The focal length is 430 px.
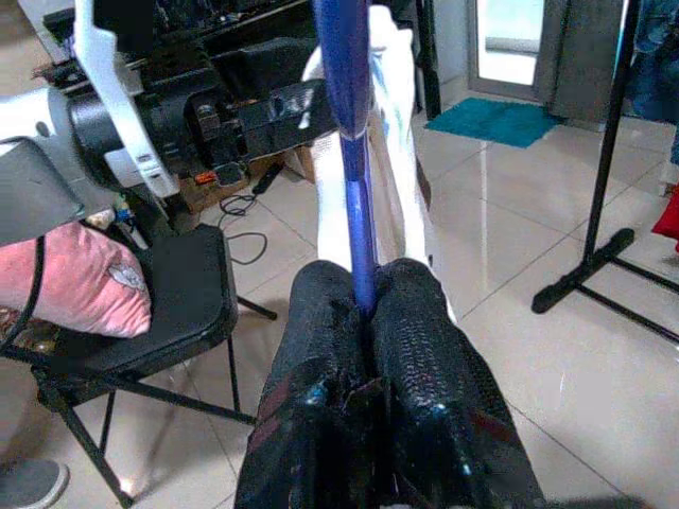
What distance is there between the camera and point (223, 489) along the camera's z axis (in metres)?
0.944

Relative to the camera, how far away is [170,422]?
1.126 metres

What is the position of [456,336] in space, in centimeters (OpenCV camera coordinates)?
(1.9, 1.4, 6.9)

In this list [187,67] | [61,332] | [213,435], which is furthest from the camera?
[213,435]

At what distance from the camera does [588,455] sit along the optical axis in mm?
782

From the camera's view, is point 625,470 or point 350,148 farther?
point 625,470

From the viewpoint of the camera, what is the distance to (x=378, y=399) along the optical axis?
63 mm

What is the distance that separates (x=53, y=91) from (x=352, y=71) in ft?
0.562

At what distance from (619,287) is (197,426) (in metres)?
1.116

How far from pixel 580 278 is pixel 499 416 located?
114.8 centimetres

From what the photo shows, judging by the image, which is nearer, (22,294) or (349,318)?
(349,318)

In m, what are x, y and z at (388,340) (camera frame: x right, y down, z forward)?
(0.007, 0.015, 0.066)

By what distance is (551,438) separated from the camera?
2.688 ft

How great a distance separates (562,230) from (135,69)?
1264 millimetres

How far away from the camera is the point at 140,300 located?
827 mm

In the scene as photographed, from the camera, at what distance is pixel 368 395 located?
63 millimetres

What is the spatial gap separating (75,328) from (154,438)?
0.482 m

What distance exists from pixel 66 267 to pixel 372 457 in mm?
819

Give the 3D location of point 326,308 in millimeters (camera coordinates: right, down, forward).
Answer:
(-3, 11, 77)

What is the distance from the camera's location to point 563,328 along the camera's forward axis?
982 mm

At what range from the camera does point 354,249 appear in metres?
0.088

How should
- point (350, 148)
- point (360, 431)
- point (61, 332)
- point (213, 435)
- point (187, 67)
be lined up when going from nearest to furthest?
point (360, 431) < point (350, 148) < point (187, 67) < point (61, 332) < point (213, 435)

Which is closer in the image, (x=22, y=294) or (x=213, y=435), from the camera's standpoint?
(x=22, y=294)
